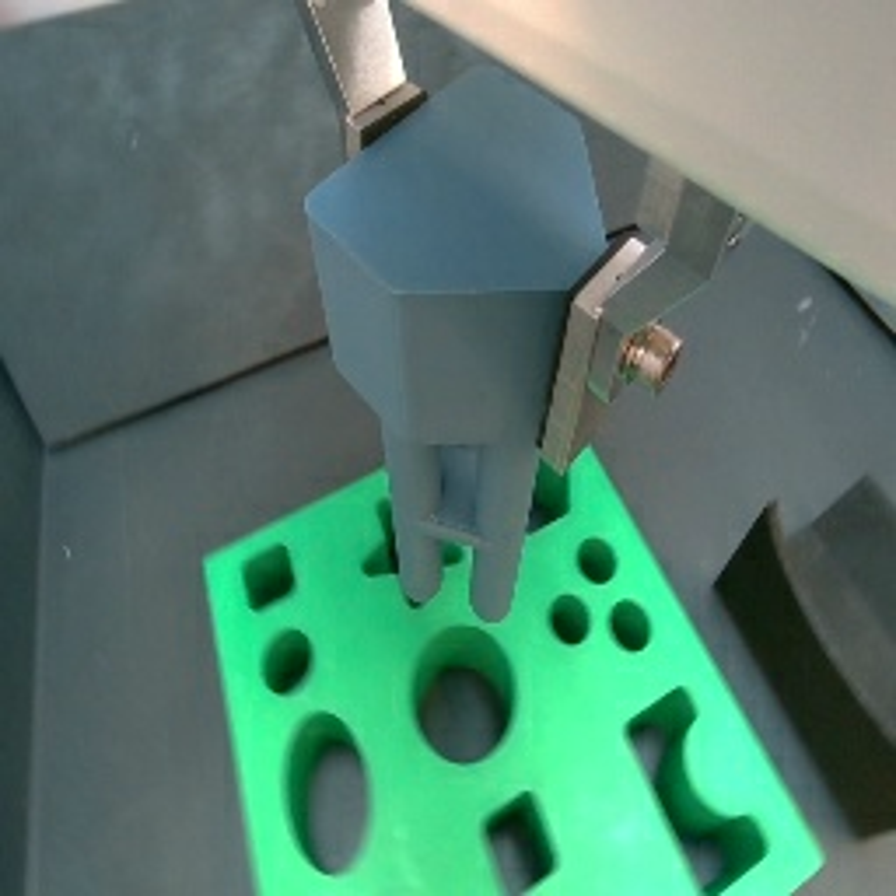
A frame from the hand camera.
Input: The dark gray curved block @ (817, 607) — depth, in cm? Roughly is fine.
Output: 33 centimetres
